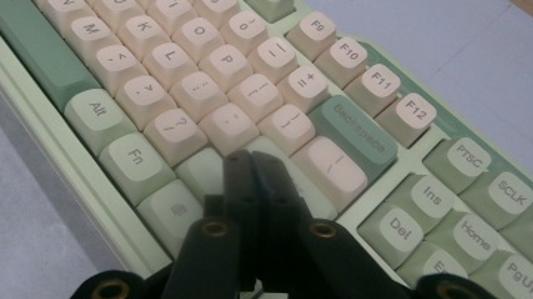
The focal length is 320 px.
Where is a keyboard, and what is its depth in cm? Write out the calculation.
Position in the image: (221, 74)
Opposite edges: (13, 108), (530, 174)
Size in the image = sqrt((530 - 13)^2 + (174 - 108)^2) = 521 px
Real size: about 21.6 cm
Depth = focal length * real size / size in the image = 320 * 21.6 / 521 = 13.3 cm
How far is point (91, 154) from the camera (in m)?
0.114
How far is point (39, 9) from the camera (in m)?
0.136
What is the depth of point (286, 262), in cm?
8.0
